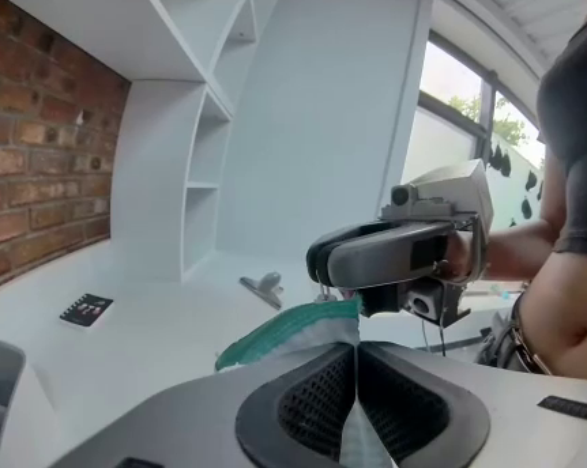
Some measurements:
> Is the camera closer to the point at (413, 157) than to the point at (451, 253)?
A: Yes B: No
B: No
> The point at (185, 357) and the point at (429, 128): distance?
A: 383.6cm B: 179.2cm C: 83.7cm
B: 179.2cm
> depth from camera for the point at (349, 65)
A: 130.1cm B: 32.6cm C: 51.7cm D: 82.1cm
D: 82.1cm
